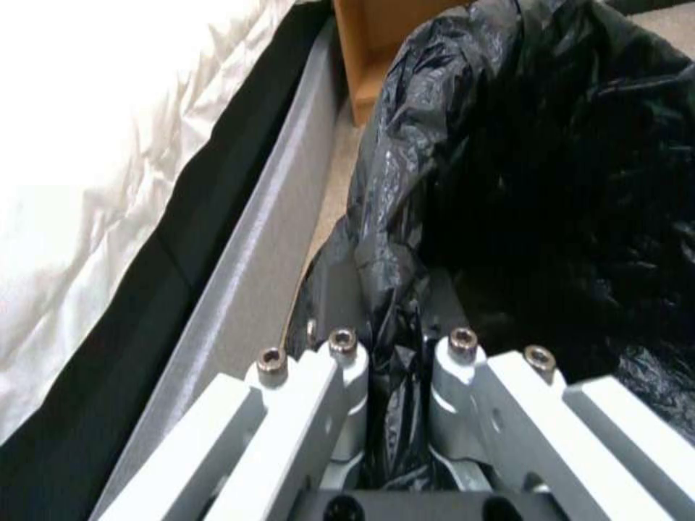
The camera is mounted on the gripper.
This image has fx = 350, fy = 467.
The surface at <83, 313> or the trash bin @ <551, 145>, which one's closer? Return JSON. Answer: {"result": "trash bin @ <551, 145>"}
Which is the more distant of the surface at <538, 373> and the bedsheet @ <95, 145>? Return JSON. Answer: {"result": "bedsheet @ <95, 145>"}
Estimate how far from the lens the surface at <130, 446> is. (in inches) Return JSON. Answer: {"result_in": 15.3}
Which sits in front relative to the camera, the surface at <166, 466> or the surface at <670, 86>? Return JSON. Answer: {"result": "surface at <166, 466>"}
